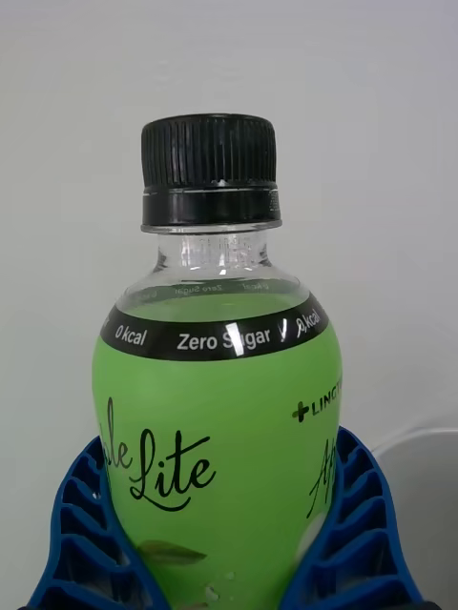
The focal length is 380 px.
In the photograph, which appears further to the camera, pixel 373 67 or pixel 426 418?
pixel 426 418

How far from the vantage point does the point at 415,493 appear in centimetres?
32.1

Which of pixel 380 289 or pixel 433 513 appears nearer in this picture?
pixel 380 289

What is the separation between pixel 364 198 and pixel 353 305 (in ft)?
0.250

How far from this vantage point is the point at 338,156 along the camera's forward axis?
0.836 ft

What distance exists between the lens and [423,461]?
31.7 centimetres

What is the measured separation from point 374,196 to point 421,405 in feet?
0.591

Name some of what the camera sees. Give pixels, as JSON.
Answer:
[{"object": "PET bottle", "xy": [217, 419]}]

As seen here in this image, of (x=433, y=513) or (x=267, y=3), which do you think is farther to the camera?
(x=433, y=513)

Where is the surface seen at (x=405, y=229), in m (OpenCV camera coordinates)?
(0.132, -0.058, 0.277)

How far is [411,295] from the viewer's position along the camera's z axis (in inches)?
11.41

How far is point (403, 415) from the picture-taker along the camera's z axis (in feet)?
1.023

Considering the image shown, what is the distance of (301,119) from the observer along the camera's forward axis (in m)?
0.248

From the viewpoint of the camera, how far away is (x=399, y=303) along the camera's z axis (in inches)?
11.30

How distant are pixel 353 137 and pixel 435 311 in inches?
5.96

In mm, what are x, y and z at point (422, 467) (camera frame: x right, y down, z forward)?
(167, 138, 318)

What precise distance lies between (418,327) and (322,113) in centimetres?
17.8

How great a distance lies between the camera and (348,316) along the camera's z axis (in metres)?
0.275
